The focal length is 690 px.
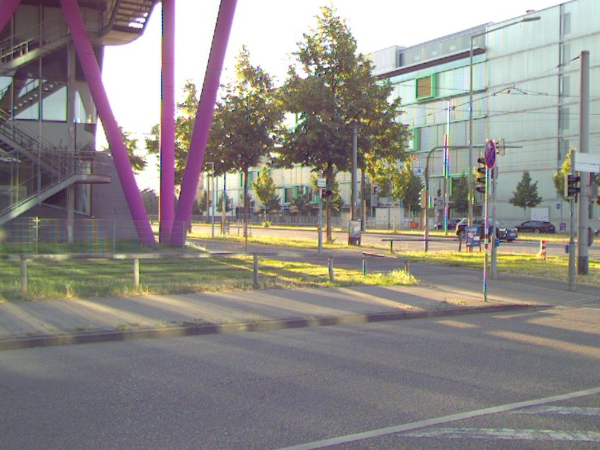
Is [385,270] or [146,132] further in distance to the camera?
[146,132]

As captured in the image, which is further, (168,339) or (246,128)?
(246,128)

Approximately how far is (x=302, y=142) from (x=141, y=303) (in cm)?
2777

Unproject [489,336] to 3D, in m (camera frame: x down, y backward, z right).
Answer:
(1.47, -9.47, 2.59)

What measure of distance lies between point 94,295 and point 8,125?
2565 centimetres

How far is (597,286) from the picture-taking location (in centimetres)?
1758

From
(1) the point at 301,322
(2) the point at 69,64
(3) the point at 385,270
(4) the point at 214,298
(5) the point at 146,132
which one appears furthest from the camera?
(5) the point at 146,132

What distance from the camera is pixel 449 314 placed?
39.2ft

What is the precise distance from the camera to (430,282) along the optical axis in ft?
55.7

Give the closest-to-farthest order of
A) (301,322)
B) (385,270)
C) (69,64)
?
1. (301,322)
2. (385,270)
3. (69,64)

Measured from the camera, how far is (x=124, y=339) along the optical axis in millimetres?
8985

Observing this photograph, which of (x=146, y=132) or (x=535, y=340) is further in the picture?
(x=146, y=132)

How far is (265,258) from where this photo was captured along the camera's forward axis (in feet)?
75.6

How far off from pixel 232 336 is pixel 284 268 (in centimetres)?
1003

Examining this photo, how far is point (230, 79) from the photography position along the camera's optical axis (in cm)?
4974

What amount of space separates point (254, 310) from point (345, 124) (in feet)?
95.1

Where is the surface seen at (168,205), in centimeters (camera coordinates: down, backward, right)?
(-92, -3287, -630)

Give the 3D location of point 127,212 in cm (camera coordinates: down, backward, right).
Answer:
(-62, -3696, -928)

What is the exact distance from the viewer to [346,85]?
3824cm

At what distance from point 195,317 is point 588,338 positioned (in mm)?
5541

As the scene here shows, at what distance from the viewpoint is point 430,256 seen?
2513 centimetres

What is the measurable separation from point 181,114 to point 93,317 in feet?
168

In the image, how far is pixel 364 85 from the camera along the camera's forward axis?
124ft
